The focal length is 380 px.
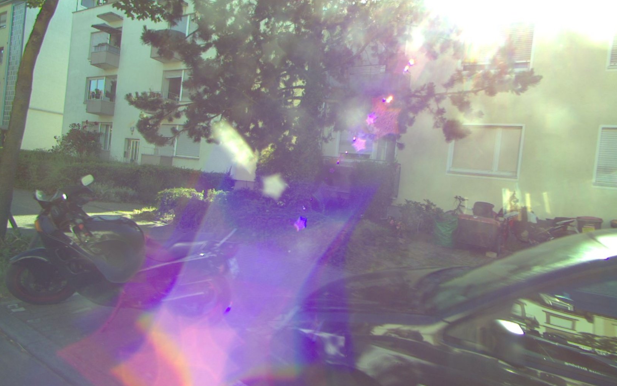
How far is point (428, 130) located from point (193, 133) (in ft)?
25.8

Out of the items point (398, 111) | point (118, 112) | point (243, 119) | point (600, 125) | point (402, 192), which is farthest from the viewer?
point (118, 112)

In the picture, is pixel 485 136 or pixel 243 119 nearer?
pixel 243 119

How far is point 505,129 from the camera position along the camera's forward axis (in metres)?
11.8

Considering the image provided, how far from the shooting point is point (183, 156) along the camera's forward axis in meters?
19.8

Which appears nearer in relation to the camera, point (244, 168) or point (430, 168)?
point (430, 168)

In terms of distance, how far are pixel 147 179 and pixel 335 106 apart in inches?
312

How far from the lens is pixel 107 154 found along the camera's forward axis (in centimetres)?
2298

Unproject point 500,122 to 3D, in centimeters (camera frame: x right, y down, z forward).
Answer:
(603, -214, 1168)

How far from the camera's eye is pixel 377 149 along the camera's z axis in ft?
46.1

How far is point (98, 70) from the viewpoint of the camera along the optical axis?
79.5ft

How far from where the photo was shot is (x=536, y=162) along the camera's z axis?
1115cm

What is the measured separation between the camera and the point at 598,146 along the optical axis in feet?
33.9

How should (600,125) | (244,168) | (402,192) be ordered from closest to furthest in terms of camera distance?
(600,125) < (402,192) < (244,168)

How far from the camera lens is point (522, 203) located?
37.1ft

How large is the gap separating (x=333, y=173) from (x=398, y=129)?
126 inches

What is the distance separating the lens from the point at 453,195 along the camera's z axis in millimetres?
12398

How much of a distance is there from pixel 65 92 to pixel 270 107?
31.0 m

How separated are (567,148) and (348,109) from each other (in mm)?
6946

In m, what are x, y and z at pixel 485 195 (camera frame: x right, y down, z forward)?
(5.64, 0.07, 11.87)

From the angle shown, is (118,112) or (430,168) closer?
(430,168)

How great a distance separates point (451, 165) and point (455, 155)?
341 mm

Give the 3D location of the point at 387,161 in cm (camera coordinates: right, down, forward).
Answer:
(291, -112, 1380)
